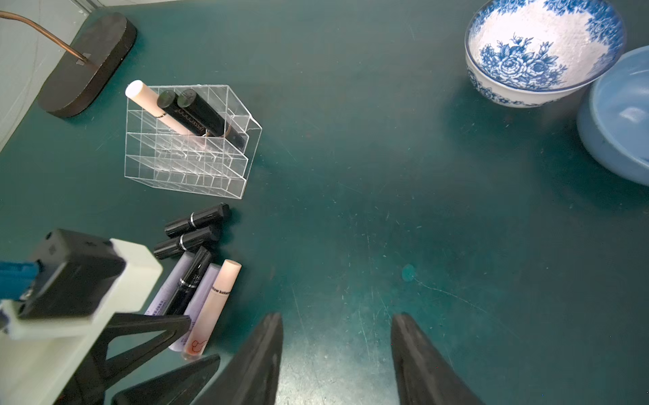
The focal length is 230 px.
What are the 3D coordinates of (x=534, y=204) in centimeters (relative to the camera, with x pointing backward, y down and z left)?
(-21.7, 0.7, -19.4)

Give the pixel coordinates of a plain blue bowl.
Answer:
(618, 119)

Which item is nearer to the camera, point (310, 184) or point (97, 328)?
point (97, 328)

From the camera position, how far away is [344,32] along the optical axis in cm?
33.8

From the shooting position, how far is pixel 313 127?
0.30 m

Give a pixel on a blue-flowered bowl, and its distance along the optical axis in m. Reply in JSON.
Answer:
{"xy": [541, 53], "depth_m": 0.237}

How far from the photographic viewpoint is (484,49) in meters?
0.24

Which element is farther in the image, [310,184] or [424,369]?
[310,184]

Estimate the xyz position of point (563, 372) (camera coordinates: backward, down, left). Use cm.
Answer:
(-17.7, 12.8, -18.1)

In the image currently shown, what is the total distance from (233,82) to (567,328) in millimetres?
466

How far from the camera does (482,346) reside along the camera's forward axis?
0.631 ft

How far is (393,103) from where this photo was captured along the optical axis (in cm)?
28.4

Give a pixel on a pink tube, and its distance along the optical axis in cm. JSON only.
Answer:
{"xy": [151, 106], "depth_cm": 22.8}

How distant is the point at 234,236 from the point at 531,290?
11.80 inches

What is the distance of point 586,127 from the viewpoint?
0.19 m

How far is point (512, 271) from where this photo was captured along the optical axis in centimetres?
20.4

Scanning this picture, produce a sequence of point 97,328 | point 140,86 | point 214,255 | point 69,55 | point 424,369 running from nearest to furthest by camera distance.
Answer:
point 424,369
point 97,328
point 140,86
point 214,255
point 69,55

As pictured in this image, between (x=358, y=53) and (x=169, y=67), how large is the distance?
332mm

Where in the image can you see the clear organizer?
[190, 165]

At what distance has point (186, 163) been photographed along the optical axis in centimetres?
31.9

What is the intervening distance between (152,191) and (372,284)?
0.32m
